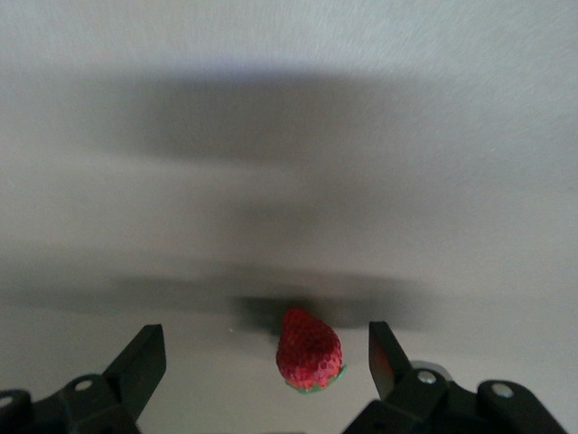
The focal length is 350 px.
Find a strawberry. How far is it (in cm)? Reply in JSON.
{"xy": [310, 347], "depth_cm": 14.5}
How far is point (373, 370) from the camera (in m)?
0.14
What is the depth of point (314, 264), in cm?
15.5
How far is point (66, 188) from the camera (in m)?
0.15
